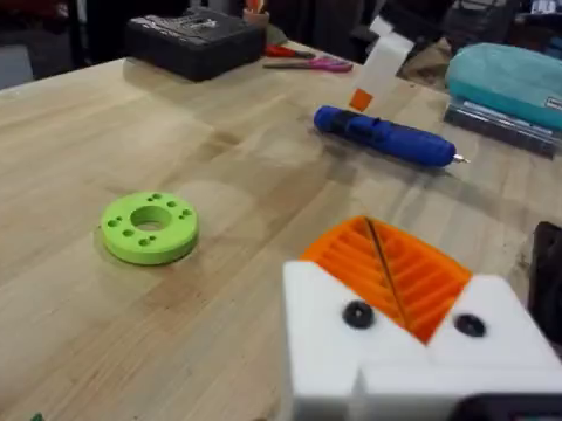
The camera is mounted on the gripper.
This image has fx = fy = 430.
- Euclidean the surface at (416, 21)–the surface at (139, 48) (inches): 20
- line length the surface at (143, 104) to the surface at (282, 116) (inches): 8
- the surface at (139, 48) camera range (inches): 29
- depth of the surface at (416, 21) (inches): 17
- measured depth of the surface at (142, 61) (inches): 29
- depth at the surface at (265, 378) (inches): 12
